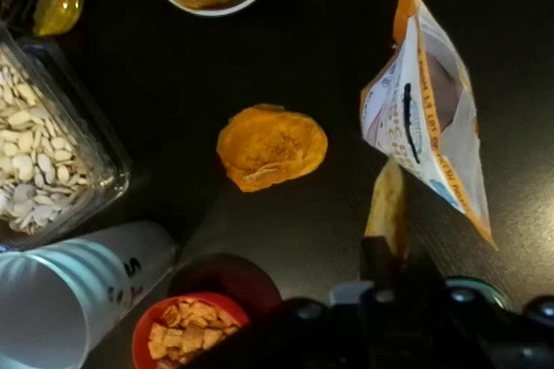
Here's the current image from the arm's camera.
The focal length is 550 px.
breadth of the yellow-orange dried slice @ column 271, row 145	9.6 cm
the yellow-orange dried slice @ column 271, row 145 z distance from camera	48.5 cm
